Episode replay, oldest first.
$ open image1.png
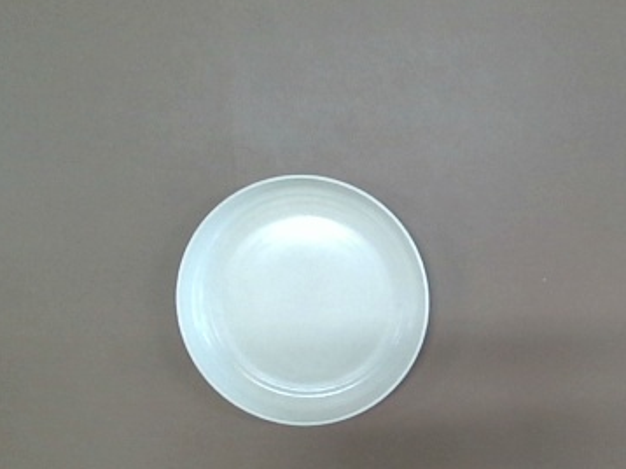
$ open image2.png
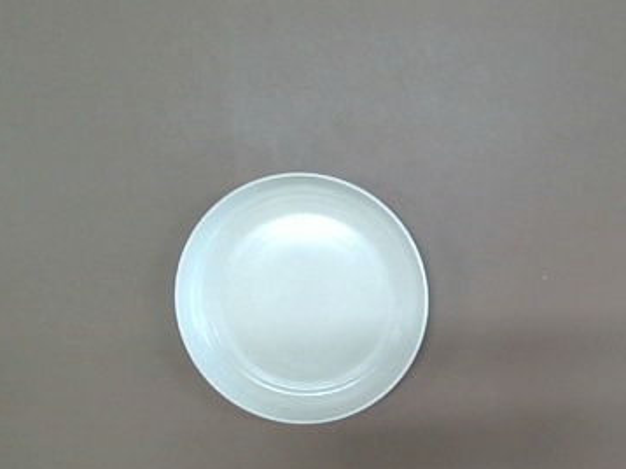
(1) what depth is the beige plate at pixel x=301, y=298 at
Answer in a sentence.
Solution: It's roughly 0.549 m from the lens.
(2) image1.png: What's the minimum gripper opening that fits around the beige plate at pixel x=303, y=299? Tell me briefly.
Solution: 0.200 m
